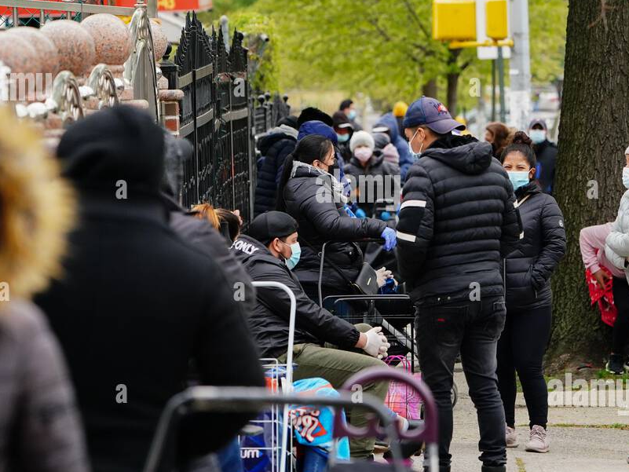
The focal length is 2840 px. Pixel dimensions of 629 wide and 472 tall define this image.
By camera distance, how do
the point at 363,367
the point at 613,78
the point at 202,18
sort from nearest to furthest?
the point at 363,367 → the point at 613,78 → the point at 202,18

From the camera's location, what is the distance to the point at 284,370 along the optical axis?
13.3 meters

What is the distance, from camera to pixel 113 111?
7172 millimetres

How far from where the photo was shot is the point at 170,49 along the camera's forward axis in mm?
20749

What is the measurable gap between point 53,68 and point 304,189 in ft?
17.8

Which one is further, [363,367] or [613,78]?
[613,78]

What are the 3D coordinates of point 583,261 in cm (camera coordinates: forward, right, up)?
(2121, 202, -19)

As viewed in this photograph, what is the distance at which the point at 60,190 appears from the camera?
590 centimetres

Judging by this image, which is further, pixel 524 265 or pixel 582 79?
pixel 582 79

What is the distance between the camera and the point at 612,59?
74.2 ft

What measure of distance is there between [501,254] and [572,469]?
2206 millimetres

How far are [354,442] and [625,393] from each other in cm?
781

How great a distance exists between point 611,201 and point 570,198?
39 cm

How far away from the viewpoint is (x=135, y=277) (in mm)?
6750

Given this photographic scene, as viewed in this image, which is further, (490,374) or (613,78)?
(613,78)

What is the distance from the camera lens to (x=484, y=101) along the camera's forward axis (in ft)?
243

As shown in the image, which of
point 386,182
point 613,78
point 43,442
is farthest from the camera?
point 386,182

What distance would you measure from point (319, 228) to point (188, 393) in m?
10.5

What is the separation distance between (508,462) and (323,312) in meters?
3.11

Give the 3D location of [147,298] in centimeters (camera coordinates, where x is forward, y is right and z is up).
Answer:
(676, -40, -15)

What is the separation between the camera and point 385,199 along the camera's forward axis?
94.7 ft

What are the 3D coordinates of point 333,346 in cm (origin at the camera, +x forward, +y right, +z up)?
(1476, 10, -58)

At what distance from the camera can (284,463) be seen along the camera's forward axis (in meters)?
12.3
